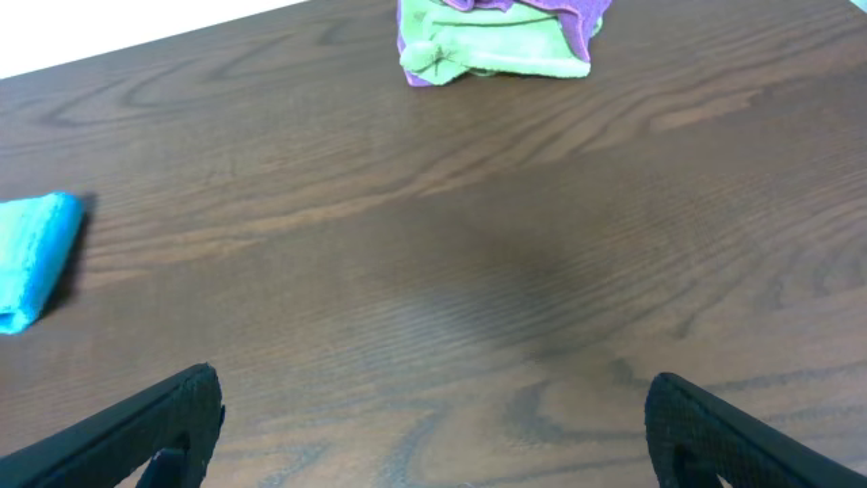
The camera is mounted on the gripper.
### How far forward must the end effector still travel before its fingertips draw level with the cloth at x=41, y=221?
10.8 inches

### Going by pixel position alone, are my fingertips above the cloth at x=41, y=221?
No

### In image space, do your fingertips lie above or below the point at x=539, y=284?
Below

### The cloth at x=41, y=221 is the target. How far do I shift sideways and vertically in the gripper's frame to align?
Left 13.2 inches, then down 2.7 inches

